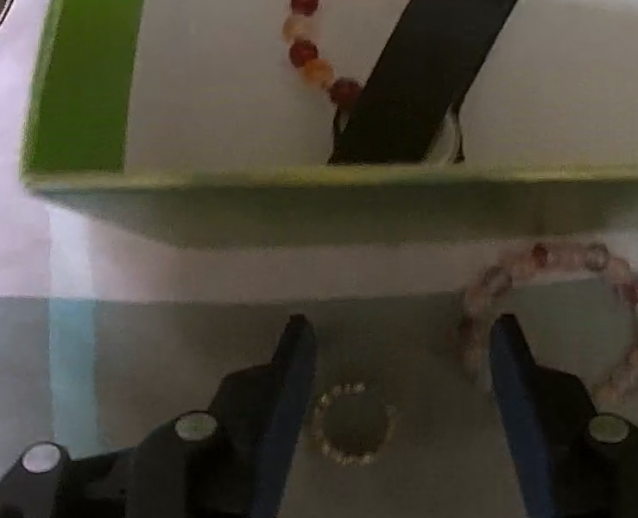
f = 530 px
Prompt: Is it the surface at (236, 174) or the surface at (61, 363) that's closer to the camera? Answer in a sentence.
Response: For the surface at (236, 174) versus the surface at (61, 363), closer to the camera is the surface at (236, 174).

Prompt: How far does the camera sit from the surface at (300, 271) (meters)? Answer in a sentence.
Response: The surface at (300, 271) is at a depth of 0.139 metres.

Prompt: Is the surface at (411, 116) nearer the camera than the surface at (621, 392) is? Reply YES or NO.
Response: YES

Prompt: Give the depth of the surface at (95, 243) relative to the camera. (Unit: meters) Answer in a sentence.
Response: From where the picture was taken, the surface at (95, 243) is about 0.143 metres away.

